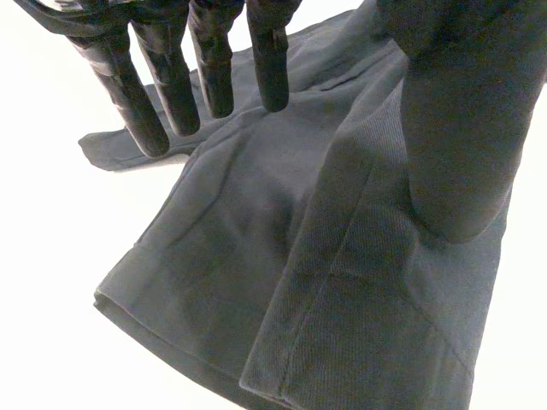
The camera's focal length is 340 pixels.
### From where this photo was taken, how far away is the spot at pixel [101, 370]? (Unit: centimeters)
32.5

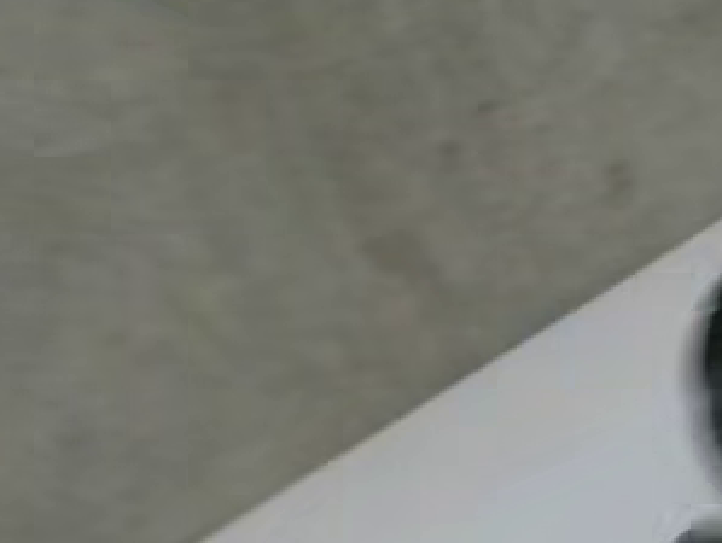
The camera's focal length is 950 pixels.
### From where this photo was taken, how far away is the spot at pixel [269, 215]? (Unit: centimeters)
64.8

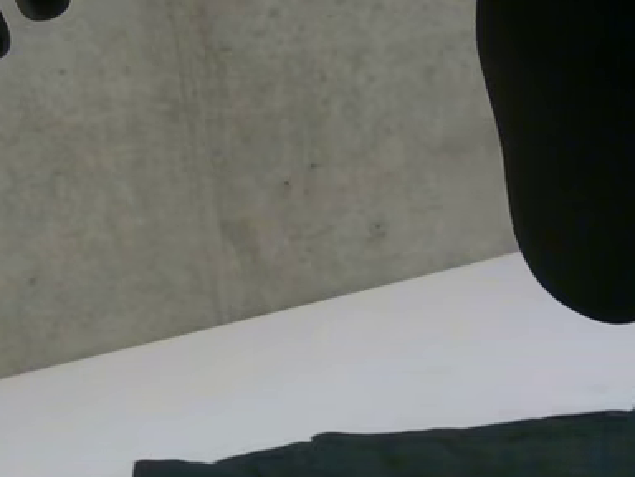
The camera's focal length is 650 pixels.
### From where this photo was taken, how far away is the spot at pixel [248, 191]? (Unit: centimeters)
76.7

